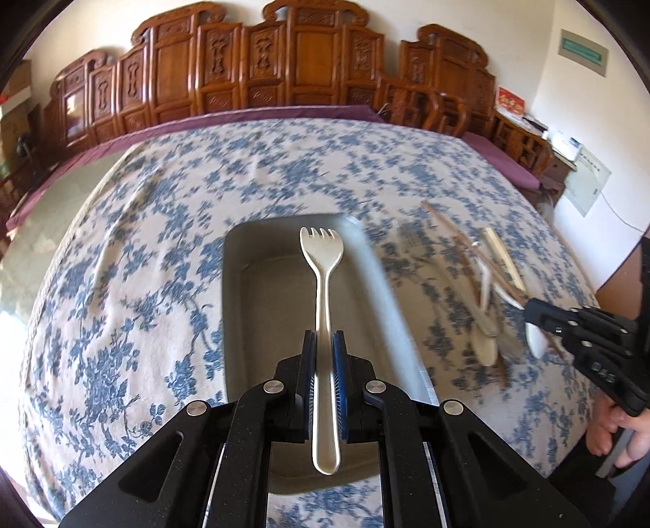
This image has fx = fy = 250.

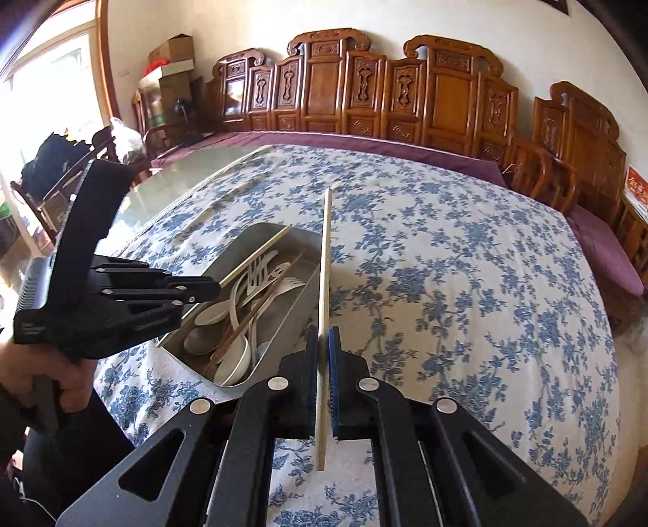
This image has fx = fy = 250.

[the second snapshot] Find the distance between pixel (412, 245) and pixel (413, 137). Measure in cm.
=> approximately 103.4 centimetres
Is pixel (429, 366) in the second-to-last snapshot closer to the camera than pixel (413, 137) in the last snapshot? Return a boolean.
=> true
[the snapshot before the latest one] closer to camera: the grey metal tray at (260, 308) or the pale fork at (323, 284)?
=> the pale fork
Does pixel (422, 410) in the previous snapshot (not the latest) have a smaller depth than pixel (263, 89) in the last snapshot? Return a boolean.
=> true
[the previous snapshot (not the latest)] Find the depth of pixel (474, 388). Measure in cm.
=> approximately 18.8 centimetres
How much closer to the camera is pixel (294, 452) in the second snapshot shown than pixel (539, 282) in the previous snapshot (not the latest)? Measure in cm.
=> 10.2 centimetres
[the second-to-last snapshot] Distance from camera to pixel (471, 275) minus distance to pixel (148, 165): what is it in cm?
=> approximately -10.8 centimetres
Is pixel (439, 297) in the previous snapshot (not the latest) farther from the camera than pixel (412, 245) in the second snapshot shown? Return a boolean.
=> false
